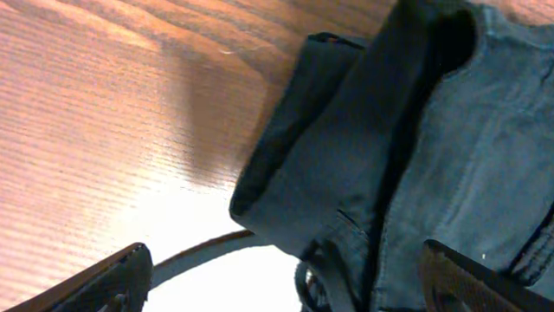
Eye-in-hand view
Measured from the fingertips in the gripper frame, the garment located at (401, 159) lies 0.069m to the right, 0.002m up and 0.071m forward.
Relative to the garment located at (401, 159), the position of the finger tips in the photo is lower.
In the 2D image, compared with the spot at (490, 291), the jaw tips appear higher.
